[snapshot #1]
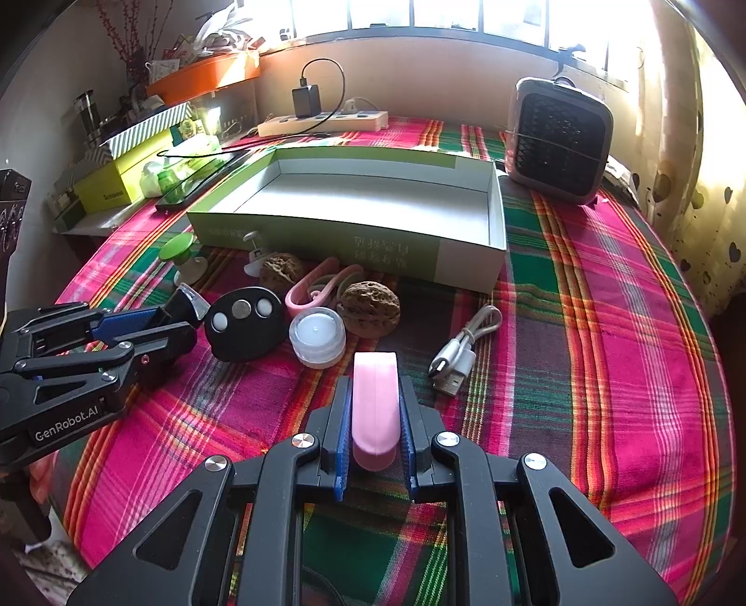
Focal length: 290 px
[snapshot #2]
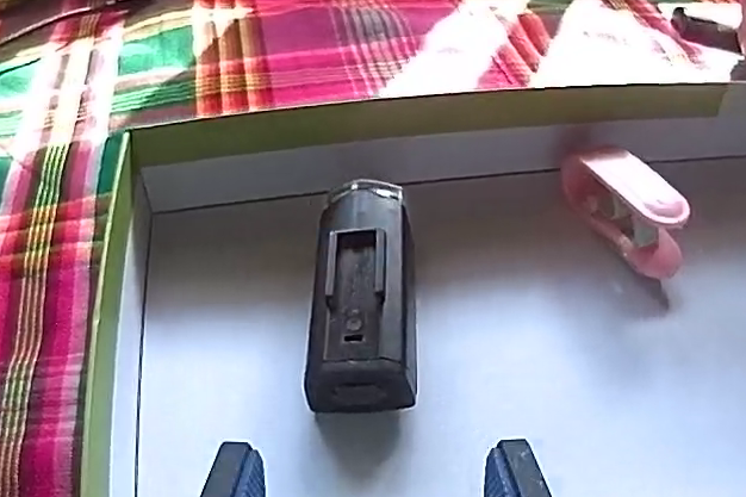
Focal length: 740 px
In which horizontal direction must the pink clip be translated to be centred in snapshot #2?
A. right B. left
B. left

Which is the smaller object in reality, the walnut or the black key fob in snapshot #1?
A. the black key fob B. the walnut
B. the walnut

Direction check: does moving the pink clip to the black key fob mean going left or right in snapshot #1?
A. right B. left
B. left

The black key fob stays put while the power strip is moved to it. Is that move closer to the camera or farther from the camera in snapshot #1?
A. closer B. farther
A. closer

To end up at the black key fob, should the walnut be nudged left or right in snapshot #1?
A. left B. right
A. left

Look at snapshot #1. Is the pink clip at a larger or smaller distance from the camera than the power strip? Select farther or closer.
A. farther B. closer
B. closer

